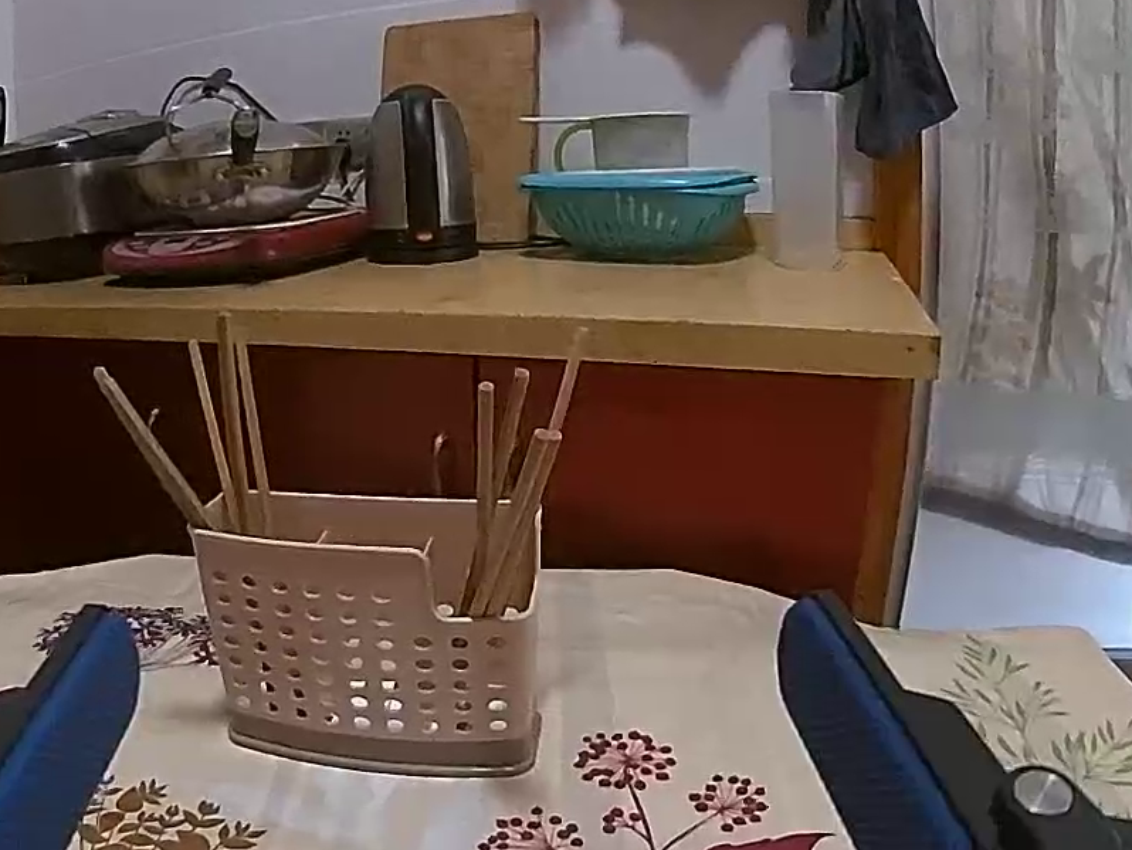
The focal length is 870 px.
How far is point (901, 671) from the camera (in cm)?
50.6
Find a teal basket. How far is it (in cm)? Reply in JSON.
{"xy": [600, 219], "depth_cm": 103.5}
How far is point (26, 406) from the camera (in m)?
1.076
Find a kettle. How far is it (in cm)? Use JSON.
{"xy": [419, 149], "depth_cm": 107.3}
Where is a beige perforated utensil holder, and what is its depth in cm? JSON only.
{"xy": [348, 661], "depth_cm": 45.0}
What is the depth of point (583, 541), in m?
0.810
